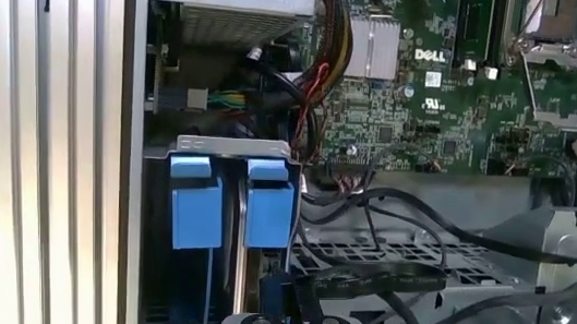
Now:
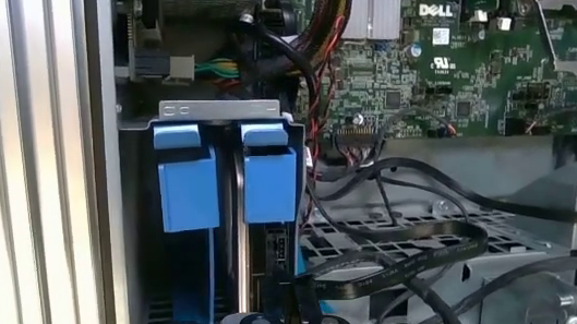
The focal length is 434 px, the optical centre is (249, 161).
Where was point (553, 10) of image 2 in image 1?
[537, 63]
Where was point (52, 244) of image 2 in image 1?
[58, 246]
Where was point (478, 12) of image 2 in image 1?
[468, 61]
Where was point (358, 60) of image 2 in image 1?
[355, 96]
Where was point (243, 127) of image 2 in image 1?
[250, 162]
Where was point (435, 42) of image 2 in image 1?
[428, 84]
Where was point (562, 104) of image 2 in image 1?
[541, 149]
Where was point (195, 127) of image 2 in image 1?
[207, 159]
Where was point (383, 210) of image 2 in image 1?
[368, 235]
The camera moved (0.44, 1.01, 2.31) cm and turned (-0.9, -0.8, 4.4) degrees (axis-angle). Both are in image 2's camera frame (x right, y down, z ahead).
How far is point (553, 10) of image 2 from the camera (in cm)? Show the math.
In image 1: (537, 63)
Lens distortion: small
Without the rotation = (537, 63) rotated by (0.9, 0.8, -4.4) degrees = (538, 32)
Shift in y = 32 - 10 = 22 px
Pixels from centre = 32 - 161 = -129 px
Depth = (focal length * move down - pixels from centre * move ahead) / shift = (434 * 1.01 - (-129) * 2.31) / 22 = (438.34 - (-297.99)) / 22 = 736.33 / 22 = 33.5 cm
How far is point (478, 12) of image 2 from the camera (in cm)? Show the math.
In image 1: (468, 61)
Lens distortion: small
Without the rotation = (468, 61) rotated by (0.9, 0.8, -4.4) degrees = (468, 36)
Shift in y = 36 - 12 = 24 px
Pixels from centre = 36 - 161 = -125 px
Depth = (focal length * move down - pixels from centre * move ahead) / shift = (434 * 1.01 - (-125) * 2.31) / 24 = (438.34 - (-288.75)) / 24 = 727.09 / 24 = 30.3 cm
